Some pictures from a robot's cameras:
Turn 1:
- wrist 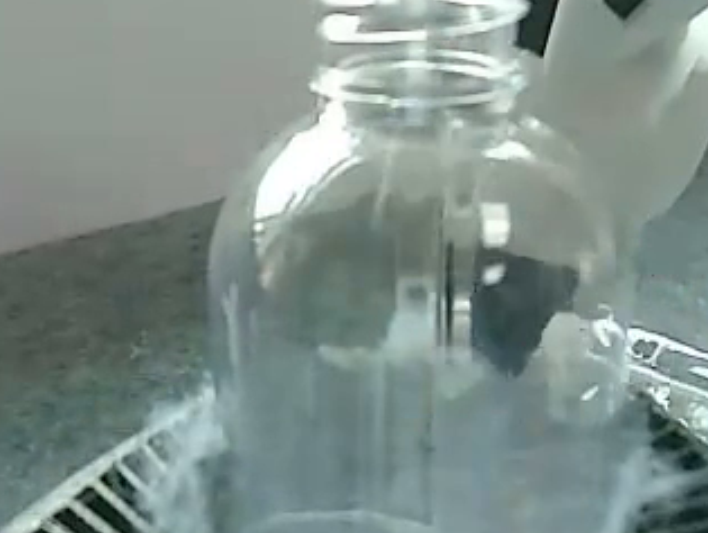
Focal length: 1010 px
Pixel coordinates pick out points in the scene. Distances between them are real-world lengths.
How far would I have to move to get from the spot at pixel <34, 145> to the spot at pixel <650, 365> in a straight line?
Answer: 27.1 centimeters
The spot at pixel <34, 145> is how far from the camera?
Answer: 44.1 centimeters
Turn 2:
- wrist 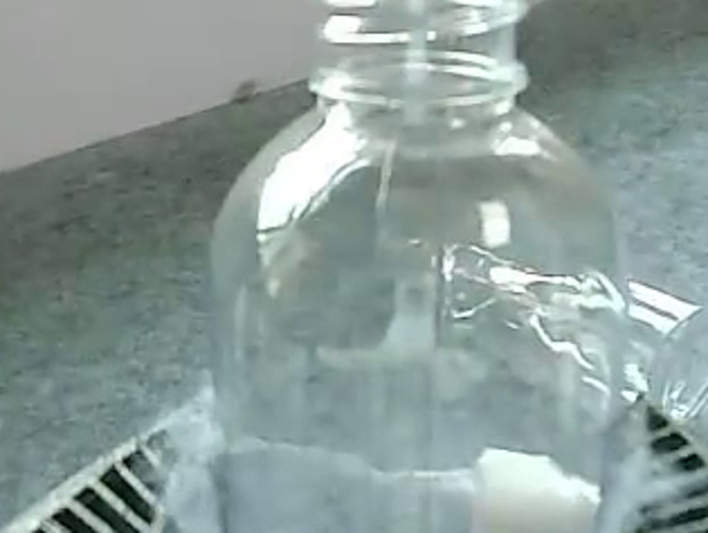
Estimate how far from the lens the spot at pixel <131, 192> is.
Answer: 43.1 centimeters
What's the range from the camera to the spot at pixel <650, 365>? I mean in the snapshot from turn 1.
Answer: 35.5 centimeters
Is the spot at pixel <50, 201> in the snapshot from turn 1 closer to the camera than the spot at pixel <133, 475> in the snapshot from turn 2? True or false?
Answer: false
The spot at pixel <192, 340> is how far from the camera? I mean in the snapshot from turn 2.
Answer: 34.5 centimeters
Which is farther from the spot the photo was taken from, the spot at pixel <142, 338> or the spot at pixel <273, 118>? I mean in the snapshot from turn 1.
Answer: the spot at pixel <273, 118>
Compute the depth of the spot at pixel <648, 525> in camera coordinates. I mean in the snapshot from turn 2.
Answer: 10.7 centimeters
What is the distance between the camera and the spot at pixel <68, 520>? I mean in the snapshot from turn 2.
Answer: 10.6 centimeters
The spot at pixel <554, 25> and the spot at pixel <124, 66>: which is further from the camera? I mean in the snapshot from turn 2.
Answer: the spot at pixel <554, 25>
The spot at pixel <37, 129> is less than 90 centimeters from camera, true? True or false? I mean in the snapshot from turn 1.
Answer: true
